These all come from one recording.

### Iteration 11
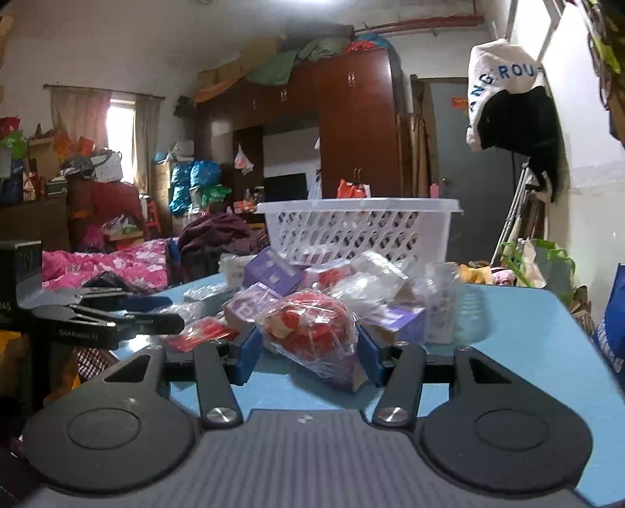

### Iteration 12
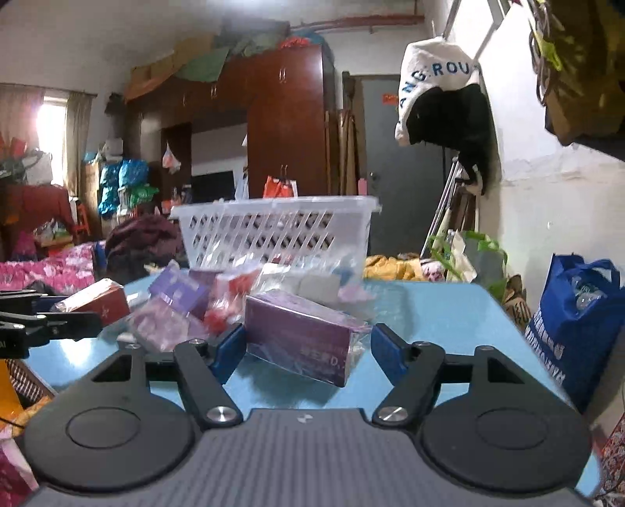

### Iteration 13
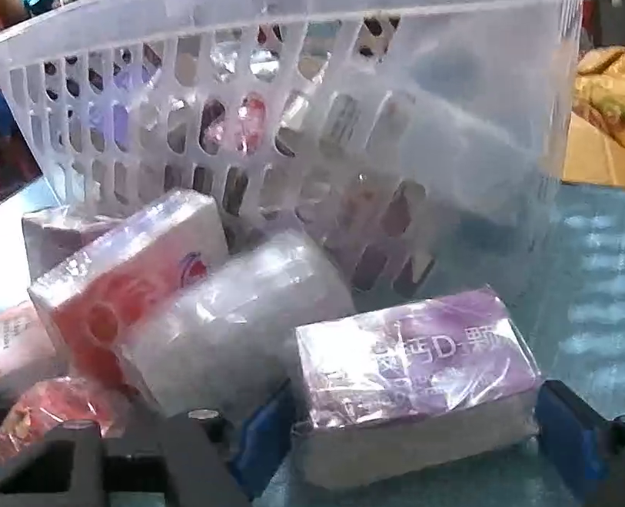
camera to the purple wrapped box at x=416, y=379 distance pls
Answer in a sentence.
I'd estimate 0.12 m.
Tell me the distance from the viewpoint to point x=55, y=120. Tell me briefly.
Close to 0.24 m.
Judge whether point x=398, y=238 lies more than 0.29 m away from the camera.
no
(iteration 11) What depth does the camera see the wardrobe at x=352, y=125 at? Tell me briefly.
2.52 m from the camera.
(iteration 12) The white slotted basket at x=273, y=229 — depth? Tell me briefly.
0.34 m from the camera.
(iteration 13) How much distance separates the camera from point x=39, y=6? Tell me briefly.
Estimated at 2.89 m.
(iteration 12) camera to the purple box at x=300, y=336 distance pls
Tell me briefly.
Estimated at 0.12 m.
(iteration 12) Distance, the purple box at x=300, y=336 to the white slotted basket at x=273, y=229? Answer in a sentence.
I'd say 0.24 m.
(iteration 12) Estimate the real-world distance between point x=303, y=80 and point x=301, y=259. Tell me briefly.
roughly 2.61 m
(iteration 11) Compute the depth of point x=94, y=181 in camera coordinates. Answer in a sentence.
Its depth is about 2.43 m.
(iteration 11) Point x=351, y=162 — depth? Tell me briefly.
About 2.61 m.
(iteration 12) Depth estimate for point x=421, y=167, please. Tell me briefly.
Depth: 2.57 m.
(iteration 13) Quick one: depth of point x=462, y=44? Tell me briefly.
Roughly 0.14 m from the viewpoint.
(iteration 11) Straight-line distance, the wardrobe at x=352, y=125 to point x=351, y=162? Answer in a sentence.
That's roughly 0.36 m.
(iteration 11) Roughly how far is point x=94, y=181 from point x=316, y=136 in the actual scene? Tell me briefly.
Roughly 2.59 m in a straight line.
